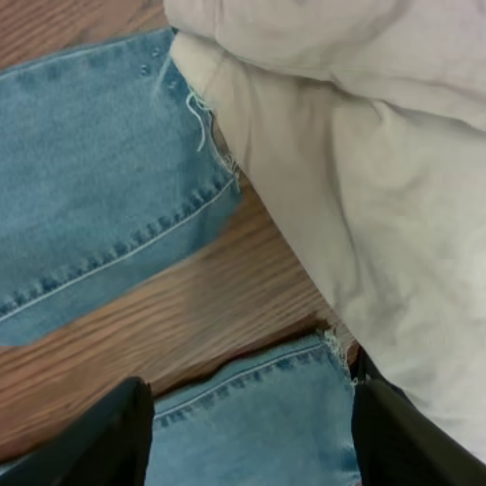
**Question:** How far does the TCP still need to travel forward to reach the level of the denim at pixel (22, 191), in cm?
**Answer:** Around 18.0 centimeters.

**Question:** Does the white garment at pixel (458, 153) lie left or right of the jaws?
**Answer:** Right.

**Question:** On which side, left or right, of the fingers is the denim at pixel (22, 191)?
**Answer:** Left.

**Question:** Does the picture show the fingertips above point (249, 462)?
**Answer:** Yes.

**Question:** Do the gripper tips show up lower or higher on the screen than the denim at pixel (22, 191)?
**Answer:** Lower.

